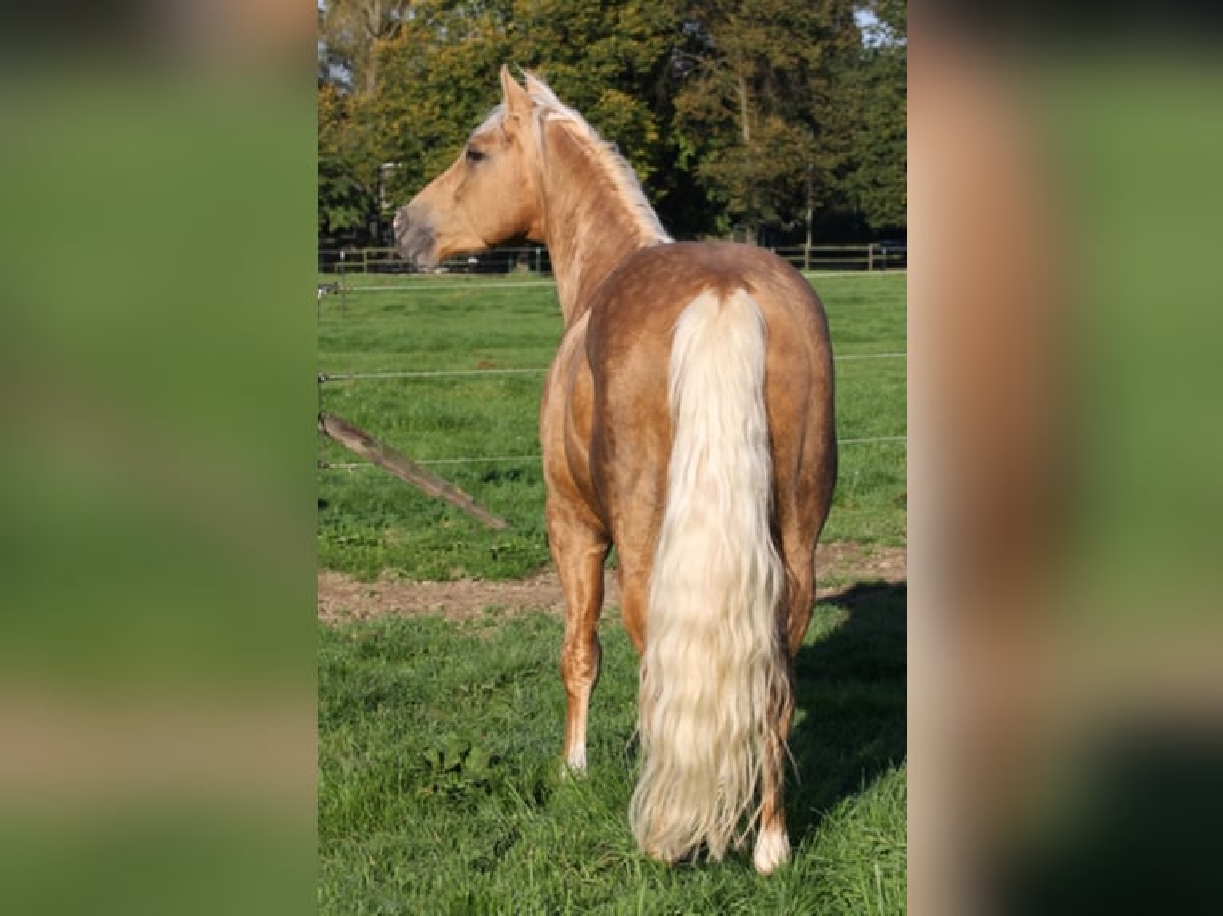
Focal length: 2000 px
**I'm curious how wide the palomino horse seen at column 663, row 463 is. Measure in meters.**
0.71 m

